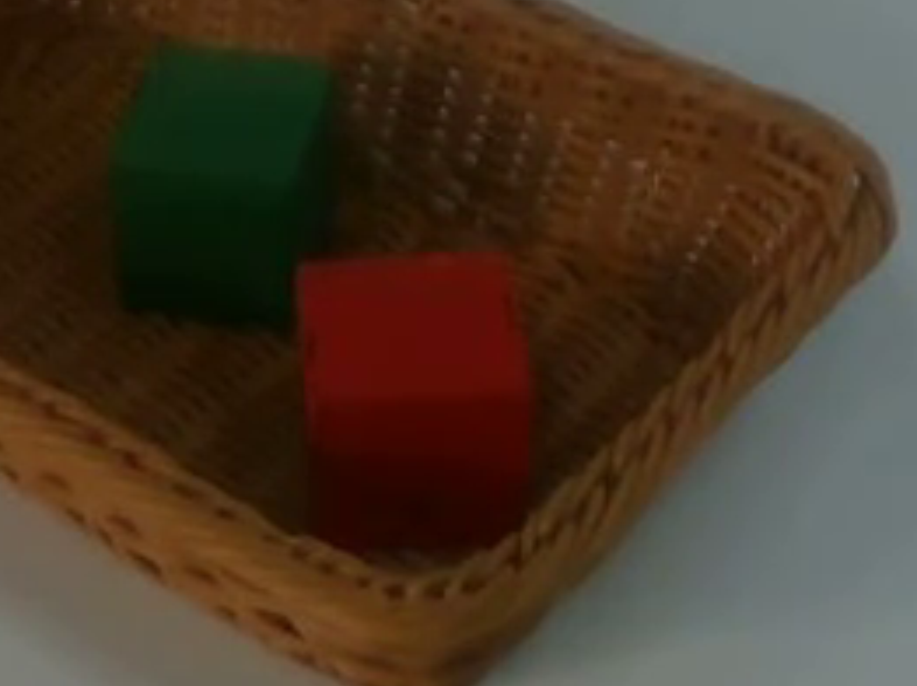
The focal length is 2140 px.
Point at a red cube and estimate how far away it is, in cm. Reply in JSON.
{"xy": [414, 344], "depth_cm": 47.9}
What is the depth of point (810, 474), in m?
0.535
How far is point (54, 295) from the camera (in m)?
0.572
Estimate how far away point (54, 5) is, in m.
0.638
